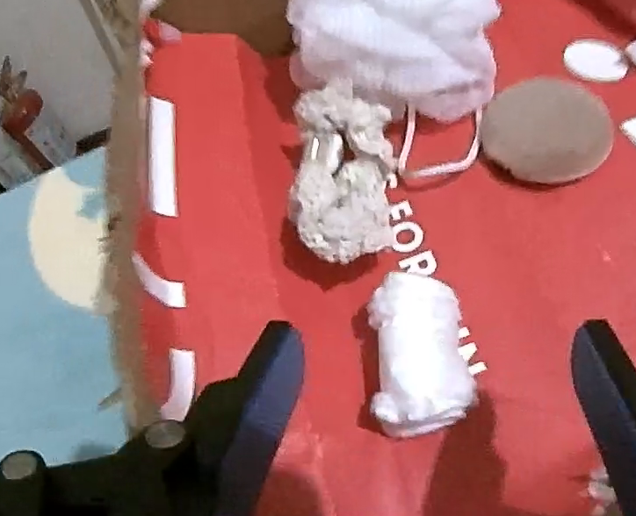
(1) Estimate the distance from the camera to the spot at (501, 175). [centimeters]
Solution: 19.7 cm
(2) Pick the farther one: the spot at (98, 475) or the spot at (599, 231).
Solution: the spot at (599, 231)
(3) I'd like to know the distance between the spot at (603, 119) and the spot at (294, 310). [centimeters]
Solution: 14.1 cm
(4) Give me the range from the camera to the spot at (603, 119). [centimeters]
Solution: 18.9 cm
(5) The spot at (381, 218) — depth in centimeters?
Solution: 17.7 cm
